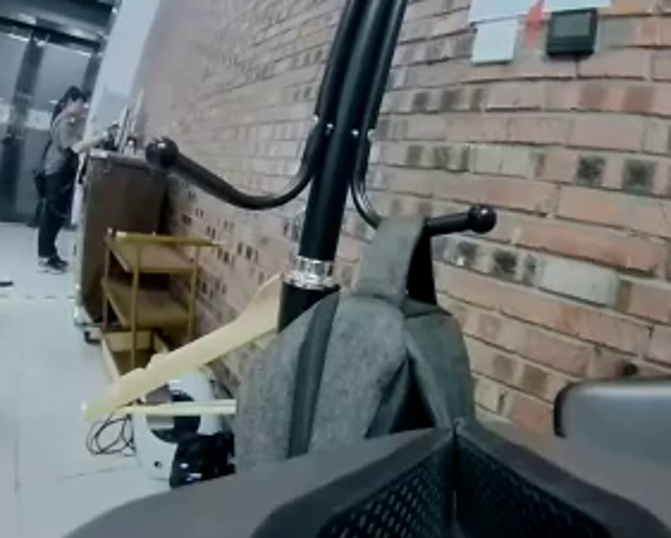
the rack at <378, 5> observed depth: 26.5cm
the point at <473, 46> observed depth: 60.7cm
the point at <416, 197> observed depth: 71.7cm
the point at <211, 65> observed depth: 177.3cm
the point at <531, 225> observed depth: 52.4cm
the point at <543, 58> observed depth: 49.6cm
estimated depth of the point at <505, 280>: 56.1cm
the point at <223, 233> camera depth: 144.8cm
